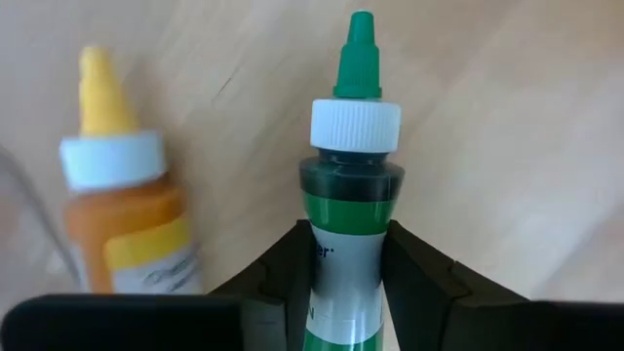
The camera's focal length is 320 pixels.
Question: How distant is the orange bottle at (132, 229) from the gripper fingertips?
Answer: 6.6 cm away.

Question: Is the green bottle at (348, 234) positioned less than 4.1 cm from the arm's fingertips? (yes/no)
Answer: Yes

